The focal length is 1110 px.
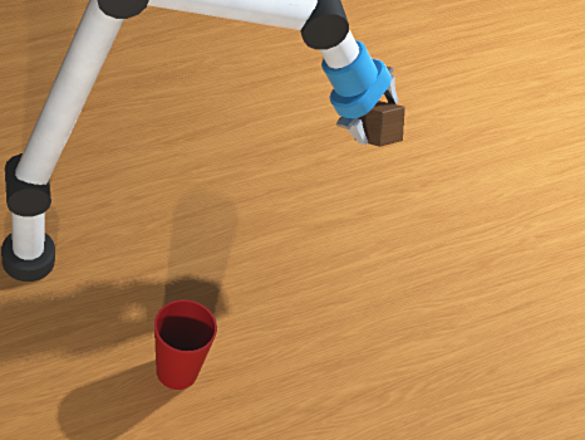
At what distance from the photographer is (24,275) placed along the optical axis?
1.525 m

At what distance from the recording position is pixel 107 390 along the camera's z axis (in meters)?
1.457

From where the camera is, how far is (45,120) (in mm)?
1328

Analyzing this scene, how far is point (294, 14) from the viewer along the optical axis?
4.269ft

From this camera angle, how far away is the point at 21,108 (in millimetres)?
1744

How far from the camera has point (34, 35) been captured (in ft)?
6.079

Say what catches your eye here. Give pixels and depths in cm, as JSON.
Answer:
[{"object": "block", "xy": [384, 123], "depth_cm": 145.0}, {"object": "cup", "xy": [182, 335], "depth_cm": 148.0}]

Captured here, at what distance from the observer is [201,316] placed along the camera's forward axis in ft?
4.736

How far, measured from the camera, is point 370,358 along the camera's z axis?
156.6 cm
